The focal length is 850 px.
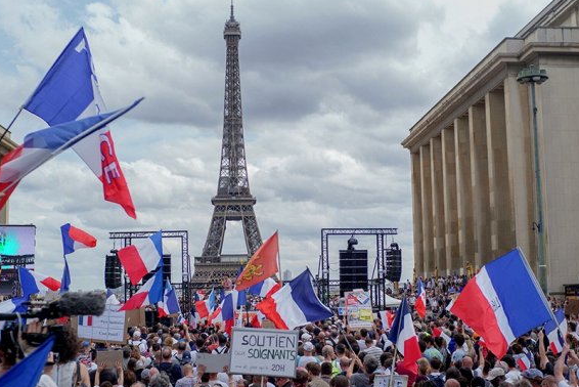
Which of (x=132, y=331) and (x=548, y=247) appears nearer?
(x=132, y=331)

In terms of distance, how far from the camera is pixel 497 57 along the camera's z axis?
159 feet

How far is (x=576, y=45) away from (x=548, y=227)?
1023 cm

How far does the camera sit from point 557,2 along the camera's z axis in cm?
5961

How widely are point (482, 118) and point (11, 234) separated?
30.9 m

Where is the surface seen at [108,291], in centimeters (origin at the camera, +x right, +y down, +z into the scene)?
(-523, 283, 2455)

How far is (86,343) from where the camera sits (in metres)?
14.6

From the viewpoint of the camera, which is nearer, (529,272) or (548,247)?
(529,272)

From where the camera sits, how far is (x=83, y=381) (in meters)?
6.53

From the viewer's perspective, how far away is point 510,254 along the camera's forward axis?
10.4 m

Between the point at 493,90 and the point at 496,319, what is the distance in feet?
144

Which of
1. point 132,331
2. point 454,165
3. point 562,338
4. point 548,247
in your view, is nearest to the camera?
point 562,338

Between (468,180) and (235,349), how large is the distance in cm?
5319

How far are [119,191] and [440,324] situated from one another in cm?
1445

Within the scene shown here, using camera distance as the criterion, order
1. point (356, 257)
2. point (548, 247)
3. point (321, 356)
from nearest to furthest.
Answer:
1. point (321, 356)
2. point (356, 257)
3. point (548, 247)

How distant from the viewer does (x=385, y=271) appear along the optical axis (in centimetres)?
4024

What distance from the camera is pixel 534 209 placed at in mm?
47221

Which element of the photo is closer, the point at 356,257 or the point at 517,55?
the point at 356,257

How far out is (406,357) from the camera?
10497 mm

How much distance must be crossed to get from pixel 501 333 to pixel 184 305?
36705mm

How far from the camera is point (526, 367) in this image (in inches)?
487

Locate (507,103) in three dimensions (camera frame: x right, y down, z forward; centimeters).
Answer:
(1246, -511, 4847)

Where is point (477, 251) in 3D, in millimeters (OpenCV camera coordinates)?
(12145, 3740, 54961)
